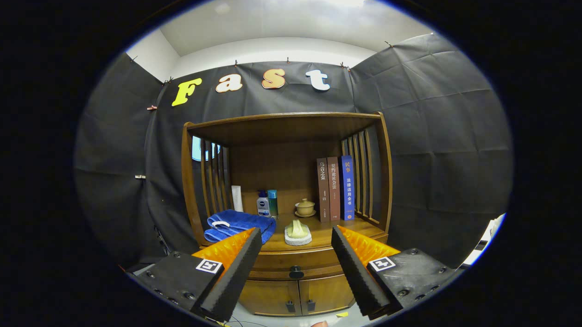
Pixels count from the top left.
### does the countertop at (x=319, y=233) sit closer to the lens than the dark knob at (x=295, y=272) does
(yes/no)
No

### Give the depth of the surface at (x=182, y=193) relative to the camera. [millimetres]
The surface at (x=182, y=193) lies at roughly 945 mm from the camera.

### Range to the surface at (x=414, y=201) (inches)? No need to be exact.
The surface at (x=414, y=201) lies at roughly 27 in from the camera.

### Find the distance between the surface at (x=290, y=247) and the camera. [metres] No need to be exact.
From where the picture was taken, the surface at (x=290, y=247) is about 0.35 m away.

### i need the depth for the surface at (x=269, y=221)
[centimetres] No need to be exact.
The camera is separated from the surface at (x=269, y=221) by 44 cm.

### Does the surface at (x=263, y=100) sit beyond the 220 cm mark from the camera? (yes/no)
No

